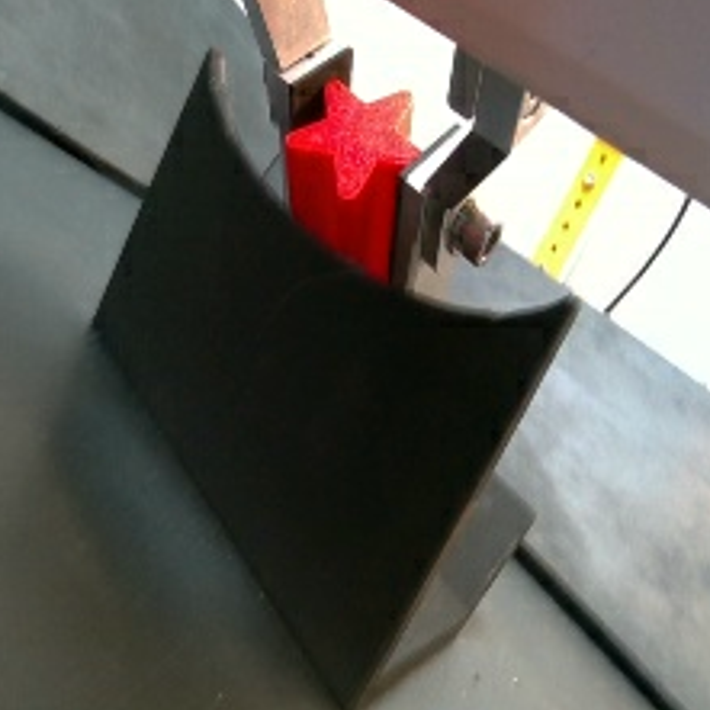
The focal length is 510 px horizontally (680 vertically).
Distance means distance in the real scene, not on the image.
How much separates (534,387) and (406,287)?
0.117ft

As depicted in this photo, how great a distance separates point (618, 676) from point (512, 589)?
0.07 m

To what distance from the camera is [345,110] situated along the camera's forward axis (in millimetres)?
127

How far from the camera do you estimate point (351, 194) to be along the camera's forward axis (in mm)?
114

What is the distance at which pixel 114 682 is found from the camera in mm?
71

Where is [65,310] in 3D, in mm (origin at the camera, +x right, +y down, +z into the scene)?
(-90, -11, 151)

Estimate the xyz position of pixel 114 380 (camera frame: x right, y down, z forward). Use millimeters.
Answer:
(-69, 5, 139)

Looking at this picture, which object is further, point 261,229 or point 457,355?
point 261,229

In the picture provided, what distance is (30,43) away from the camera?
303mm

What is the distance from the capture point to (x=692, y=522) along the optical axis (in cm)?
31.6

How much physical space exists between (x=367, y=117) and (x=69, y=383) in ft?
0.30

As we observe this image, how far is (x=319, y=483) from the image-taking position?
111 millimetres

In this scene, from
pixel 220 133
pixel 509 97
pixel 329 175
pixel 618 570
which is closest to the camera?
pixel 509 97

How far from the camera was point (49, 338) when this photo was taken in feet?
0.43

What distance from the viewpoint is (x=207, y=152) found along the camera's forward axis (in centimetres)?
14.1

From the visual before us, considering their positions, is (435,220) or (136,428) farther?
(136,428)

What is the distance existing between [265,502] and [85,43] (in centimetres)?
33.6

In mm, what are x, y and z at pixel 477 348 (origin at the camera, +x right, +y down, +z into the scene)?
(23, -1, 99)

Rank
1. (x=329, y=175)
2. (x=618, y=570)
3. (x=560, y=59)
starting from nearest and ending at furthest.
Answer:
1. (x=560, y=59)
2. (x=329, y=175)
3. (x=618, y=570)

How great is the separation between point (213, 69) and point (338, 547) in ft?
0.36

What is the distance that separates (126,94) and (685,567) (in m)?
0.44

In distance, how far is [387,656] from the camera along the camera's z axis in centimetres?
10.0

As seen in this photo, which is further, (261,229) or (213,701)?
(261,229)
